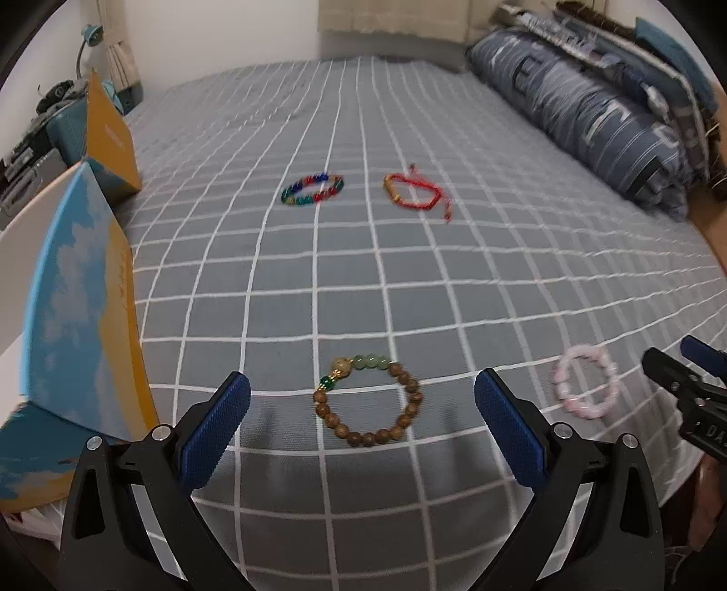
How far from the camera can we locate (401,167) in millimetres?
331

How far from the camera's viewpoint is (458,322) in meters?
0.191

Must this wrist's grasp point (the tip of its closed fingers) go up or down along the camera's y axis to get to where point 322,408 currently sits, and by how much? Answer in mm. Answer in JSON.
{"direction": "down", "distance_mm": 27}

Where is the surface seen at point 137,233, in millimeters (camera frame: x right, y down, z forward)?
(-262, -76, 243)

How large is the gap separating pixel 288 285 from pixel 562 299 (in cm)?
23.9

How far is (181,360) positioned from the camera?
0.541 feet

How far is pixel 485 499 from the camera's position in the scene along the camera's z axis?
115mm

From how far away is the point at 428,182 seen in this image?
296mm

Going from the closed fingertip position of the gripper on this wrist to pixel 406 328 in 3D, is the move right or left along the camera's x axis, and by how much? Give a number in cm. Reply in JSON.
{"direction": "right", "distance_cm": 3.1}

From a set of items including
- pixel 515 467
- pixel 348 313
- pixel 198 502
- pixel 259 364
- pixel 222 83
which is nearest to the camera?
pixel 515 467

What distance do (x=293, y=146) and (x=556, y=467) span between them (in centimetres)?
46.0

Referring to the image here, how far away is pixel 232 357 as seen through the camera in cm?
16.9

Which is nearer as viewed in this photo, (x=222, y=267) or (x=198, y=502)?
(x=198, y=502)

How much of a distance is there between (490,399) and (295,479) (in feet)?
0.352

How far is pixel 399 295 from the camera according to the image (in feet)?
0.663

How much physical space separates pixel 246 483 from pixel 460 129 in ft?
2.073

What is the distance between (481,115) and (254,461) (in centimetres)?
81.6

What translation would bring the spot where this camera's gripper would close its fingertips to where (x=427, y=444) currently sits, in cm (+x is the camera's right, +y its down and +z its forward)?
(3.8, 4.8, 0.9)

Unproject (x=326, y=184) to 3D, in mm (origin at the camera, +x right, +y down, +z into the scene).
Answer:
(-39, -127, 295)

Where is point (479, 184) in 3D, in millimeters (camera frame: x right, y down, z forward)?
(152, -146, 315)

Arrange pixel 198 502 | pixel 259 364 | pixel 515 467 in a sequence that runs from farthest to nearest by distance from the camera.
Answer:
1. pixel 259 364
2. pixel 198 502
3. pixel 515 467

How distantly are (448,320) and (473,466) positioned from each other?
0.333 feet

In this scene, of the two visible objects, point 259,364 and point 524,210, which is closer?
point 259,364

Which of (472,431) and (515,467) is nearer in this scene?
(515,467)

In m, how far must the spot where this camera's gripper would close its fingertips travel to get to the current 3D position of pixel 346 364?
0.037

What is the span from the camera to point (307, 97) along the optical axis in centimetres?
58.3

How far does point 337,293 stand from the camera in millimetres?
201
